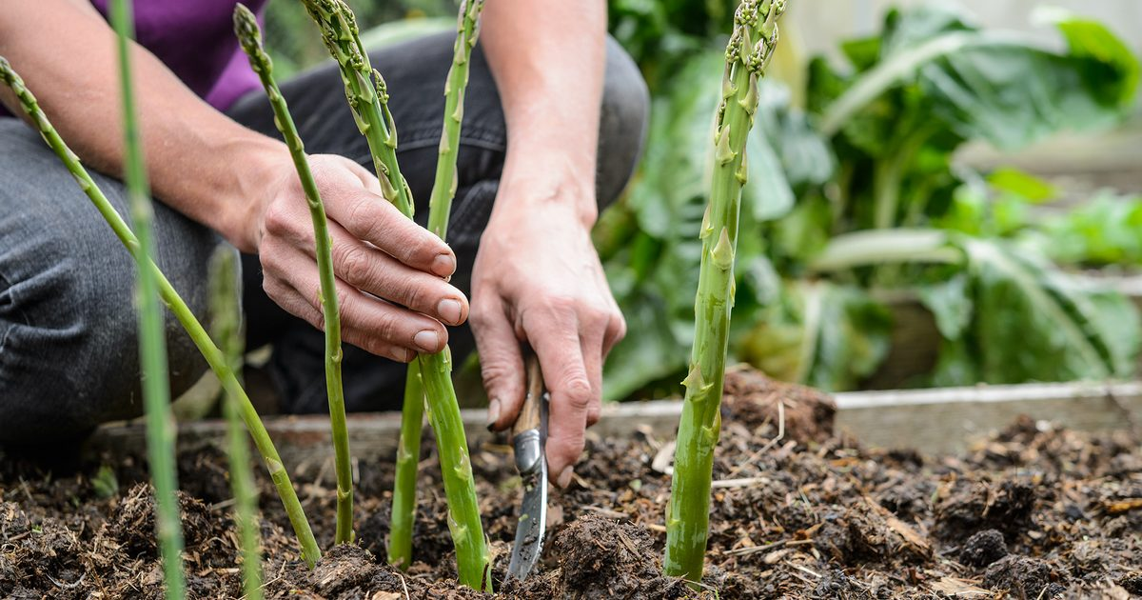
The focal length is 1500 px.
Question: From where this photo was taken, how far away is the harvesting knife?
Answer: around 86.9 cm

